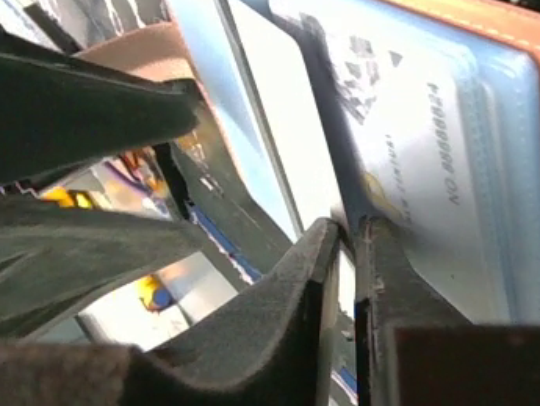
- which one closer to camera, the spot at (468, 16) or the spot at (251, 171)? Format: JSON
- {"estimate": "spot at (468, 16)"}
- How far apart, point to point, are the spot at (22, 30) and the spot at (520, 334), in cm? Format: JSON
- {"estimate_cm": 61.4}
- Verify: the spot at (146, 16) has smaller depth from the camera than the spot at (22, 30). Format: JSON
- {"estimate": true}
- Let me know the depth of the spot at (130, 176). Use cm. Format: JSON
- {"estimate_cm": 46.3}
